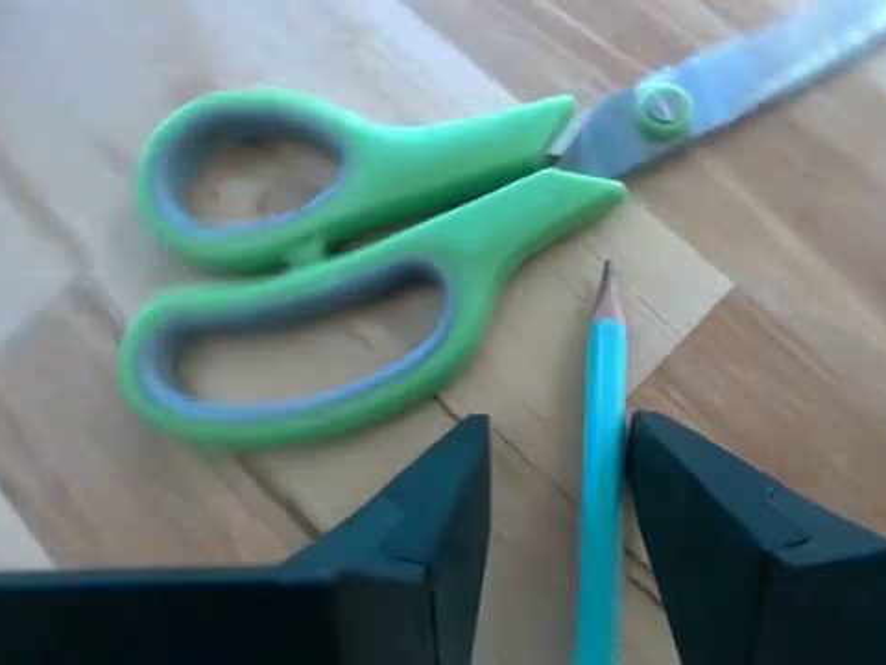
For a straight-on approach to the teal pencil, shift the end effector 0.2in right and 0.2in down.
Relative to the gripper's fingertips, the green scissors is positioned 0.3in left, 1.8in up and 0.2in forward.
